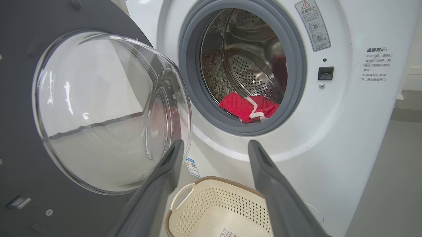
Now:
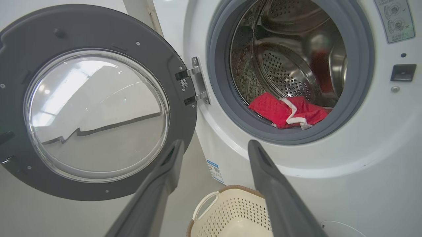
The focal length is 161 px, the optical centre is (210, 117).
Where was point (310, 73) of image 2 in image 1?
[272, 75]
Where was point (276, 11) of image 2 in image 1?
[242, 19]
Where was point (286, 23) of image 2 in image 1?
[250, 31]
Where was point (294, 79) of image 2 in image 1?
[259, 80]
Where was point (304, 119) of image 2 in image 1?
[262, 113]
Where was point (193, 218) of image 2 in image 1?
[171, 209]
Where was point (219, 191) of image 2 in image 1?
[195, 183]
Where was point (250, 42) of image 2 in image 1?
[220, 47]
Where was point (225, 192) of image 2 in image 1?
[200, 183]
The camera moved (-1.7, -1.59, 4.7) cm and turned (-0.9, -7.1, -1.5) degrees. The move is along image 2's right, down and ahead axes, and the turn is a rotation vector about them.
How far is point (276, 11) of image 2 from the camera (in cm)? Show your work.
Same point in image 1: (242, 19)
Lens distortion: small
With the camera's turn undone = (242, 19) rotated by (0.9, 7.1, 1.5) degrees = (267, 13)
Shift in x = 267 - 276 = -9 px, too small to triangulate
Depth by eye ≈ 49.6 cm
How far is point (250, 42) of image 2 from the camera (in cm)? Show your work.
Same point in image 1: (220, 47)
Lens distortion: small
With the camera's turn undone = (220, 47) rotated by (0.9, 7.1, 1.5) degrees = (242, 43)
Shift in x = 242 - 250 = -8 px, too small to triangulate
Depth by eye ≈ 58.6 cm
